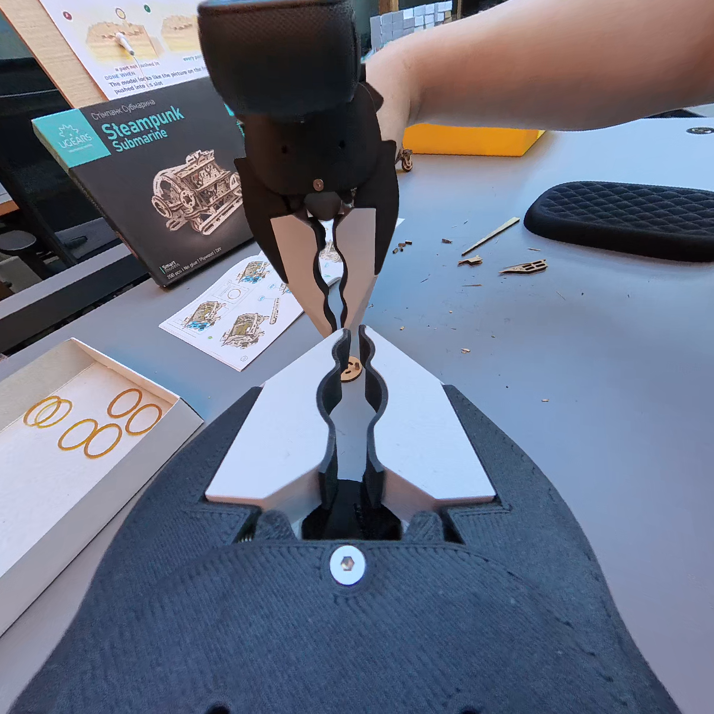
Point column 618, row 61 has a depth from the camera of 19 cm.
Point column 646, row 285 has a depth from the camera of 26 cm.
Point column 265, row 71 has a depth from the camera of 8 cm.
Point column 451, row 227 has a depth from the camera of 38 cm.
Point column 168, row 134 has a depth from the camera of 34 cm.
